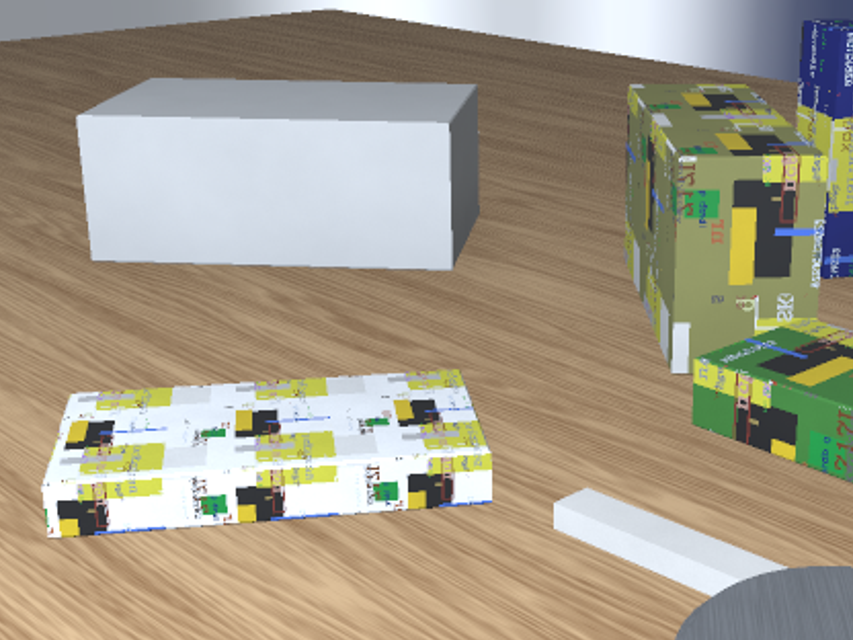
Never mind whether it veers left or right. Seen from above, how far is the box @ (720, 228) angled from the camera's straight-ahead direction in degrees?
1°.

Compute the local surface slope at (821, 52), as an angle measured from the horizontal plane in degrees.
90°.

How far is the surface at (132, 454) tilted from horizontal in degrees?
0°.

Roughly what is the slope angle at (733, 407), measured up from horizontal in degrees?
90°.

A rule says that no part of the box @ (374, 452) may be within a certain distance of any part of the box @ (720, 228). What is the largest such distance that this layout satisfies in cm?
9.4 cm.

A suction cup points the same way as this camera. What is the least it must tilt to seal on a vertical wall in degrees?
19°.

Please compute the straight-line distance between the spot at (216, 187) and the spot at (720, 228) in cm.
27.8 cm.

